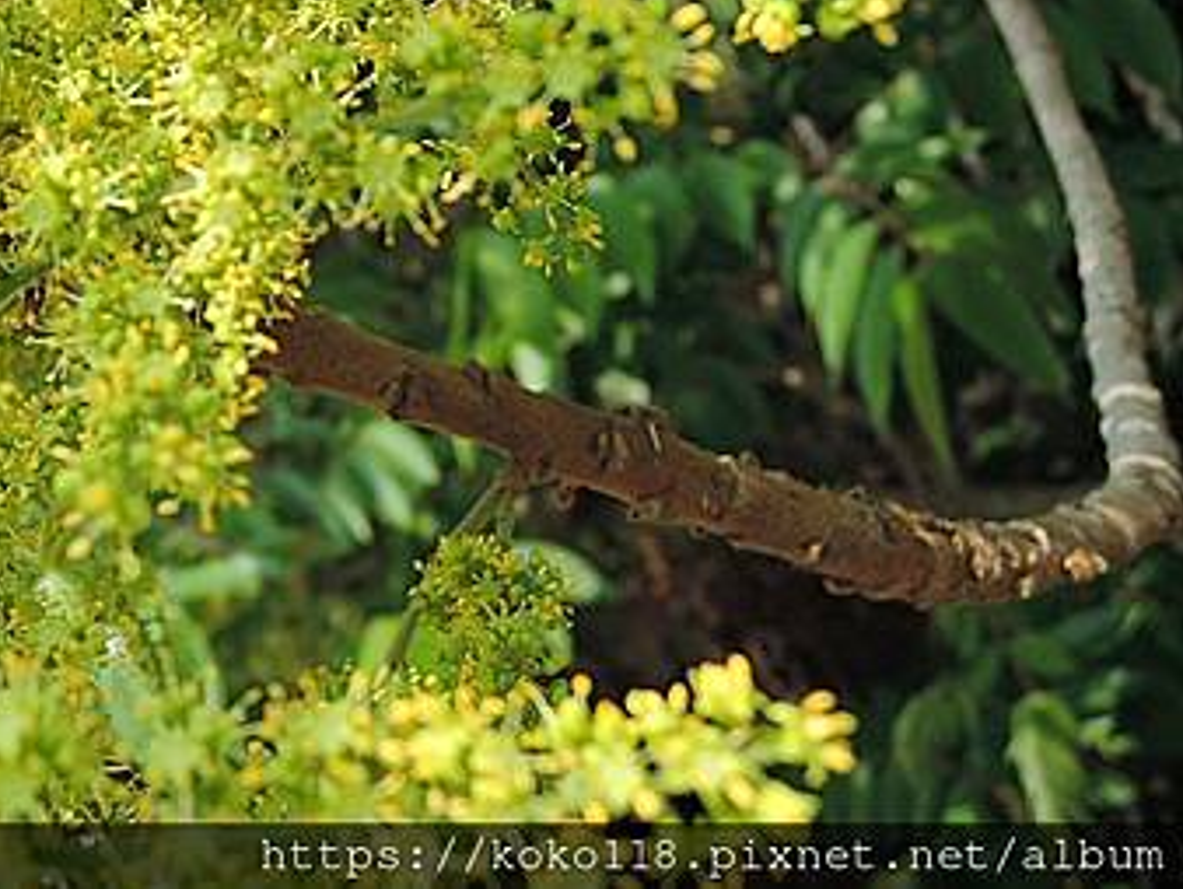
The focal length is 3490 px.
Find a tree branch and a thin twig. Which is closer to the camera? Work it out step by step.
Tree branch: at (726, 481), depth ≈ 42.7 cm
Thin twig: at (1093, 236), depth ≈ 55.6 cm
Compare the depths: 42.7 < 55.6
Answer: tree branch
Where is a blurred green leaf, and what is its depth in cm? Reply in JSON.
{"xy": [922, 369], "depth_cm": 66.9}
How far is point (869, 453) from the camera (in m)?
0.90
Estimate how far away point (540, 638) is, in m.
0.38
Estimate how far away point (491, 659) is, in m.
0.38
